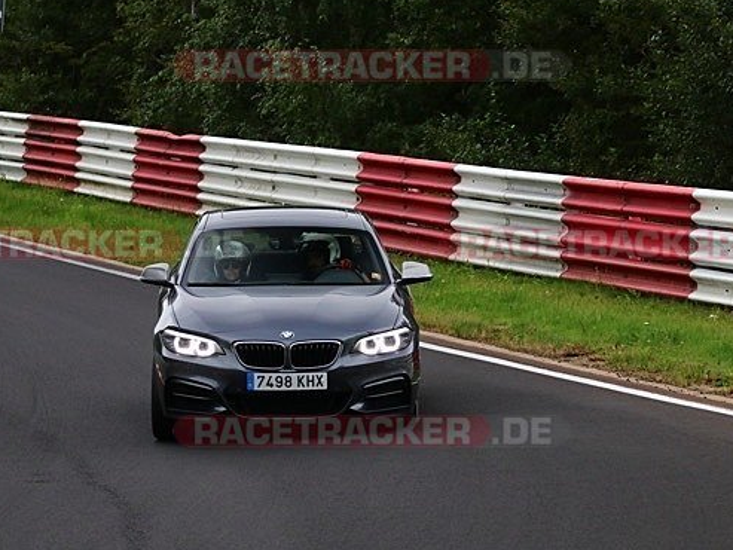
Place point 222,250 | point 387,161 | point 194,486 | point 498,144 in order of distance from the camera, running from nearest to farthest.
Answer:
point 194,486 < point 222,250 < point 387,161 < point 498,144

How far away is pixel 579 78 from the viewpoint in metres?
30.4

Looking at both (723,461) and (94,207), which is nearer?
(723,461)

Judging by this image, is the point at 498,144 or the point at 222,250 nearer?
the point at 222,250

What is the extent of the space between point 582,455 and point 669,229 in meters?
6.99

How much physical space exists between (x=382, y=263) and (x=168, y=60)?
30802 mm

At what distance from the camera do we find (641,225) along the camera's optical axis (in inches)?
720

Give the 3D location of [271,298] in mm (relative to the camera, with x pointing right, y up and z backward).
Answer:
(-619, -150, -12304)

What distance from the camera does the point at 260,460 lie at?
11167mm

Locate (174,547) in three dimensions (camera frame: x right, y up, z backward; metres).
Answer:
(-0.90, -1.28, -8.87)

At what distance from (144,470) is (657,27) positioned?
19.4 metres

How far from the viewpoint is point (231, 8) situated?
3671 cm

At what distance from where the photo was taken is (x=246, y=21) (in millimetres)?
36614

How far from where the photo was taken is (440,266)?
20.6m

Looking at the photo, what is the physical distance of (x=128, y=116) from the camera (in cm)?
4405

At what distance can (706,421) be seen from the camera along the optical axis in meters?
12.5

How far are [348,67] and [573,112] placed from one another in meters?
4.90

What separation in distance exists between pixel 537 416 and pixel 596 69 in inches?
723

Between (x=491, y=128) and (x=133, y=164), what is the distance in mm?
7195

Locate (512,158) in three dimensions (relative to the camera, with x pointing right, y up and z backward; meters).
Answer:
(2.33, 1.87, -30.26)

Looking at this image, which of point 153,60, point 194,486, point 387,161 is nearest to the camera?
point 194,486

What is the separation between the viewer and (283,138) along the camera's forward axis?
3476 cm

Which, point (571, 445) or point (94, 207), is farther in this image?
point (94, 207)
